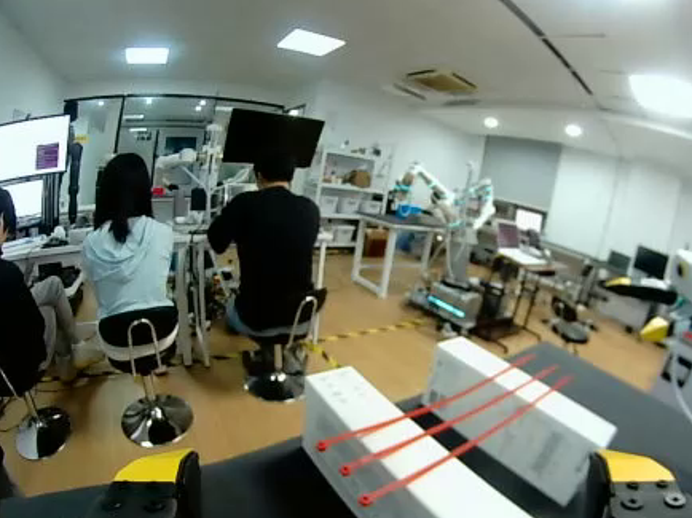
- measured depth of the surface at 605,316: 3.79 m
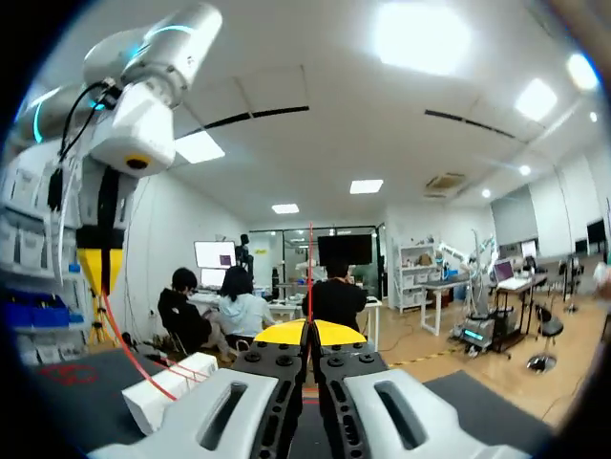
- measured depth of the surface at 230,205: 4.55 m
